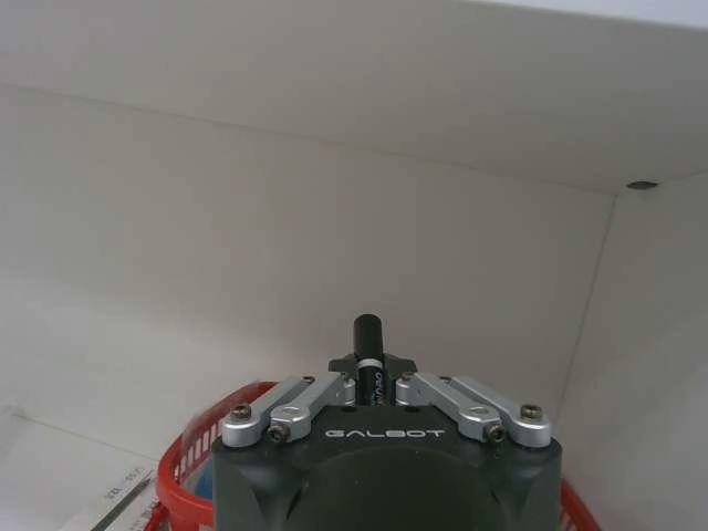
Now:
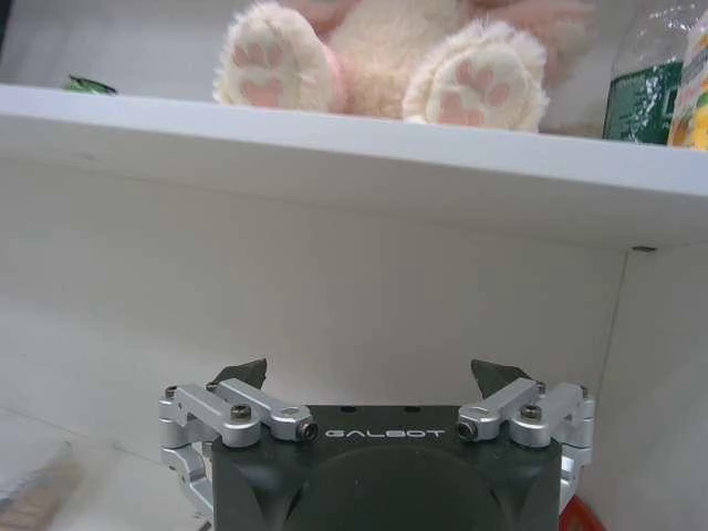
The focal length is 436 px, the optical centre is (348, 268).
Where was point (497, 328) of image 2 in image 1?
[465, 280]
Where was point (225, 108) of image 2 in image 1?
out of view
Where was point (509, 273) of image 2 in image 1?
[482, 218]
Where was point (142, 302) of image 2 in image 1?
[47, 243]
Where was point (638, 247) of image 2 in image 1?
[637, 183]
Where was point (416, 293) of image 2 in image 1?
[375, 238]
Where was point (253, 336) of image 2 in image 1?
[183, 286]
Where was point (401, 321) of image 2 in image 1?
[356, 270]
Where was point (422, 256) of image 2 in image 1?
[383, 194]
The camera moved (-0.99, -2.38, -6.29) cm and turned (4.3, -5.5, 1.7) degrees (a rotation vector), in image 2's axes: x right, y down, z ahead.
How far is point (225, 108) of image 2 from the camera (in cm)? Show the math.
Match in image 1: out of view, so can't triangulate
Depth by eye ≈ 21.9 cm
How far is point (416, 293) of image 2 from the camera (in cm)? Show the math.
Match in image 1: (375, 238)
Lens distortion: small
Corrected for the turn = (375, 238) rotated by (-4.3, 5.5, -1.7) degrees = (417, 269)
Disparity in y = 269 - 293 = -24 px
Pixels from centre = 269 - 268 = 1 px
Depth = (focal length · move down - pixels from centre · move ahead) / disparity = (436 · (-2.38) - 1 · (-6.29)) / (-24) = (-1037.68 - (-6.29)) / (-24) = -1031.39 / (-24) = 43.0 cm
